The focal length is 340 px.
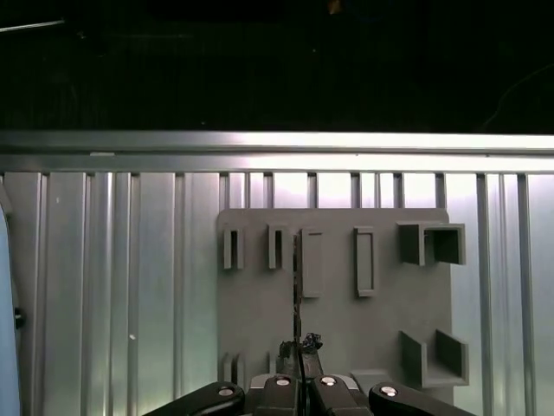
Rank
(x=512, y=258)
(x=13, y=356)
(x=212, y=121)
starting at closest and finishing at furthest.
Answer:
(x=13, y=356), (x=512, y=258), (x=212, y=121)

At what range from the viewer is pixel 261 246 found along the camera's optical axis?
0.986ft

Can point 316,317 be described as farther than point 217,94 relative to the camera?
No

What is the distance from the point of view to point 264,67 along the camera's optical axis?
112.8 centimetres

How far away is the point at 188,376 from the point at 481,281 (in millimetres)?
278

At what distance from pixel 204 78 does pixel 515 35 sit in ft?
3.558

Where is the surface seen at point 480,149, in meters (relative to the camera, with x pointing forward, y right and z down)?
(0.318, 0.191, -0.059)

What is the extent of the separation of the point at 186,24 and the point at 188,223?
3.447ft

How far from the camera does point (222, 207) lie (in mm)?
308

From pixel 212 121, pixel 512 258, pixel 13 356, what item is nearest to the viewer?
pixel 13 356

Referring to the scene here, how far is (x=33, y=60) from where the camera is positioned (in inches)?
42.73

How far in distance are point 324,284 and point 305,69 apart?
3.261ft

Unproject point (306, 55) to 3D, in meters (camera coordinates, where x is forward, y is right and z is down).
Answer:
(1.139, 0.103, -0.522)

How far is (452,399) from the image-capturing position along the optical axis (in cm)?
29.9

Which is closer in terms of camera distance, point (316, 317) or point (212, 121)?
point (316, 317)

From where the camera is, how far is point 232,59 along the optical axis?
112.2 centimetres

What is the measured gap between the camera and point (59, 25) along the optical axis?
1.094m

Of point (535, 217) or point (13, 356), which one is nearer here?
point (13, 356)

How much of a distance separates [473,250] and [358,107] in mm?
915

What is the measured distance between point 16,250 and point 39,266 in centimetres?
2.5

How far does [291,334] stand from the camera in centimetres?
29.5

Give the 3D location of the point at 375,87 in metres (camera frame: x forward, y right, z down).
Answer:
(1.144, 0.333, -0.417)

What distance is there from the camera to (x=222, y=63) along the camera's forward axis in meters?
1.119
